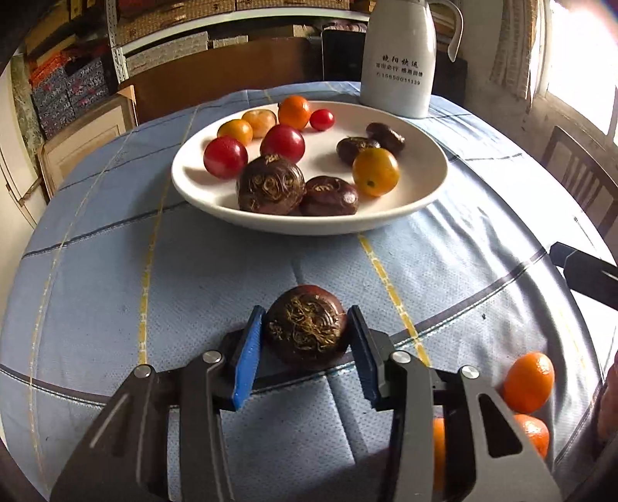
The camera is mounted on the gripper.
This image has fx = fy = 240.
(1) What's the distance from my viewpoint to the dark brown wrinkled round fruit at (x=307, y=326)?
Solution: About 9.9 cm.
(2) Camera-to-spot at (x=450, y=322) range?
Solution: Maybe 12.1 cm.
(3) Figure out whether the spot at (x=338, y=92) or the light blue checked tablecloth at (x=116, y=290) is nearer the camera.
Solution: The light blue checked tablecloth at (x=116, y=290).
